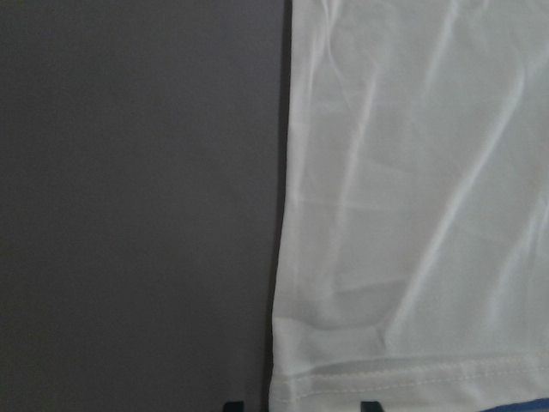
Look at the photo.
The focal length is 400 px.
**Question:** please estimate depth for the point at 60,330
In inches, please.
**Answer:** The point at 60,330 sits about 5.7in away.

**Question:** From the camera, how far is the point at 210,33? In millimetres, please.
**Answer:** Approximately 163mm.

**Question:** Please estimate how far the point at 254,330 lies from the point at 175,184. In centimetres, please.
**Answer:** Straight line: 6.6cm.

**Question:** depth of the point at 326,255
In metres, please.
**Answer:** Its depth is about 0.169m.

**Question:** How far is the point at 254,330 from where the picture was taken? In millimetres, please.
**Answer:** Maybe 161mm.

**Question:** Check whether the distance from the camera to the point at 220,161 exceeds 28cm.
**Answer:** no

